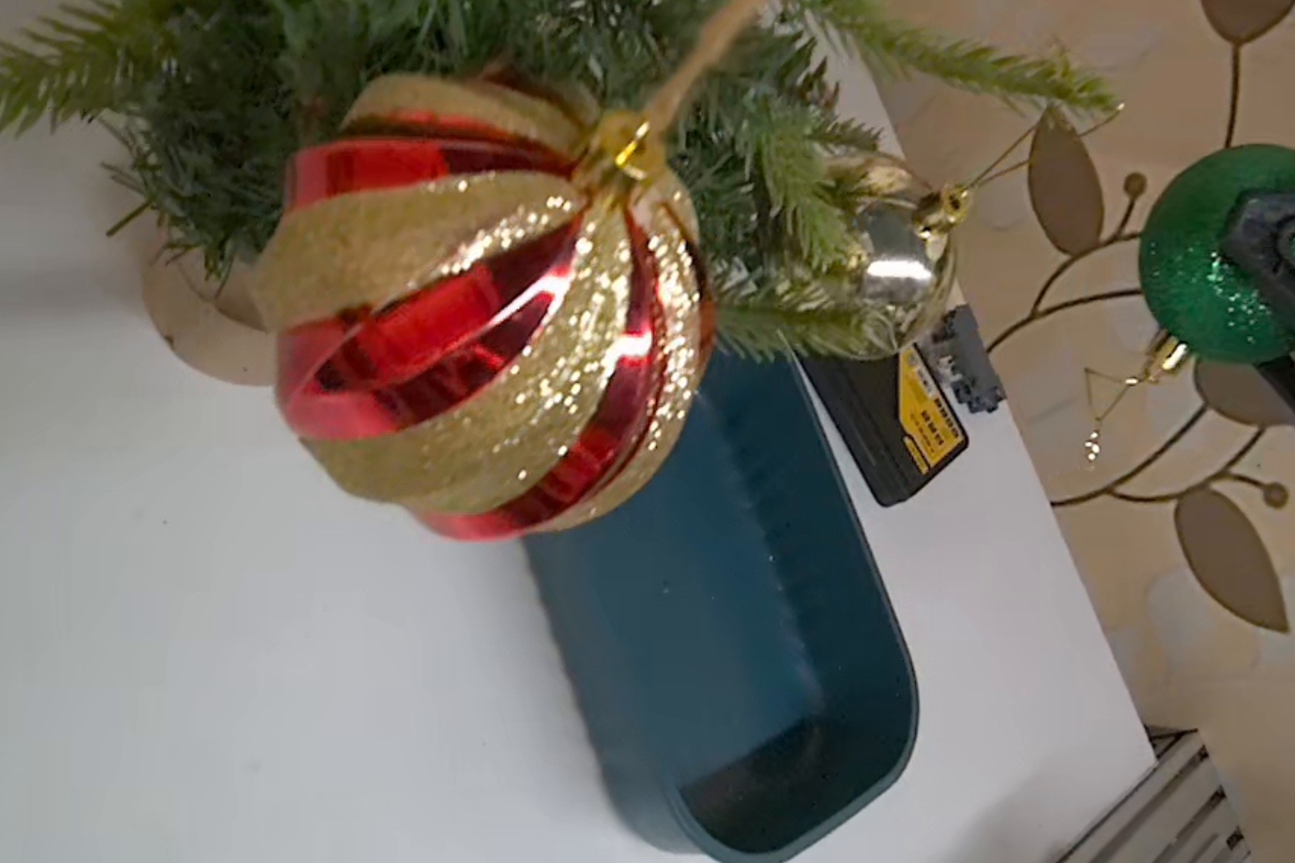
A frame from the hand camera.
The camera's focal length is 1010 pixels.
Query: Hey, how wide's the larger red-and-gold striped ball near 482,299, in millimeters?
Result: Approximately 68 mm.
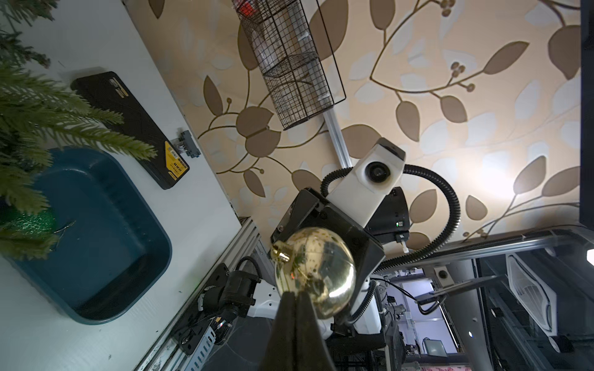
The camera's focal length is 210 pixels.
Query: Hey, how wide's the shiny gold ball near 314,269, in millimeters?
Result: Approximately 54 mm.
